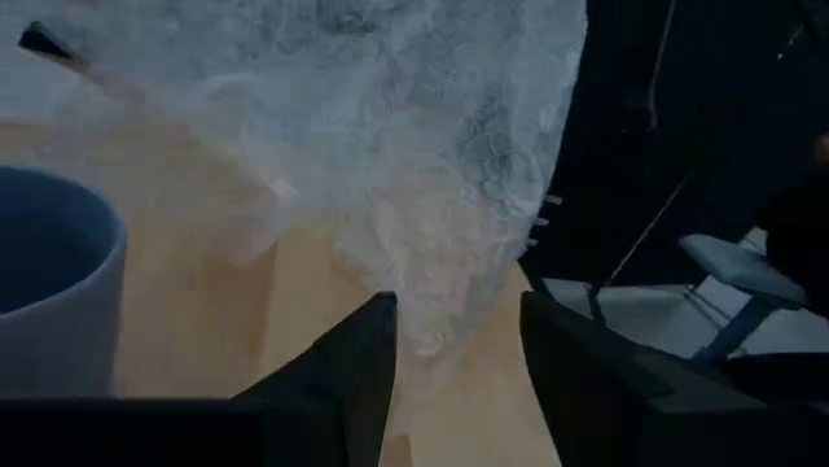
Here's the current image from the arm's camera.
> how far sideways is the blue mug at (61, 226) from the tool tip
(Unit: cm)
left by 16.0 centimeters
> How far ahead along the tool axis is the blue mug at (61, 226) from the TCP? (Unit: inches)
approx. 2.7 inches
